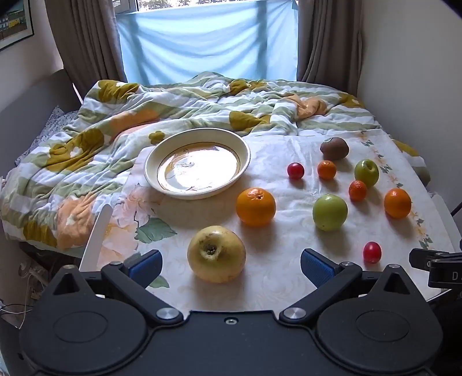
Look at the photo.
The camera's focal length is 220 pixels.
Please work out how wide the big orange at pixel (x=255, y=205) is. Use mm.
56
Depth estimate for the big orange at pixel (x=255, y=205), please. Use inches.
11.5
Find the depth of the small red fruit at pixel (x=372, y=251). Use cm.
25.2
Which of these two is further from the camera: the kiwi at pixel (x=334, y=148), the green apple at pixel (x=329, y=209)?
kiwi
